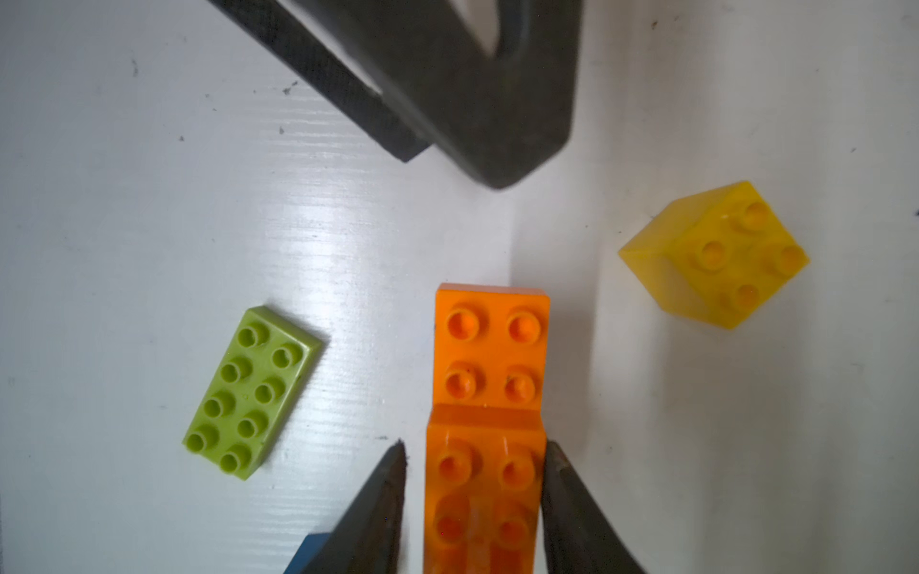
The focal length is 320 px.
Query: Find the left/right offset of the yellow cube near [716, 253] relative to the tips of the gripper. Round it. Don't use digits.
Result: Right by eight centimetres
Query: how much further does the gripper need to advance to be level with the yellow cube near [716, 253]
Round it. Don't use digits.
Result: Three centimetres
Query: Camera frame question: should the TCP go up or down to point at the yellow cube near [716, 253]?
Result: Up
